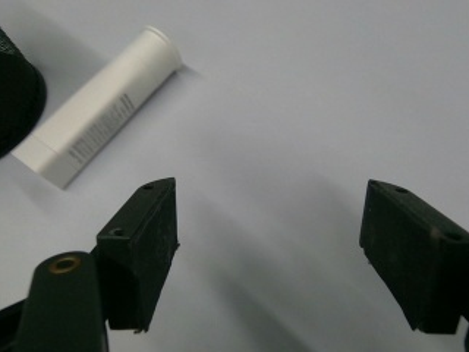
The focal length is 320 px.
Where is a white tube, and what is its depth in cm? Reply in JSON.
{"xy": [63, 144], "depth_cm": 13.8}
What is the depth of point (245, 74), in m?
0.18
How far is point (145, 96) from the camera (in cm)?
16.0
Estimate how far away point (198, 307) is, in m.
0.12
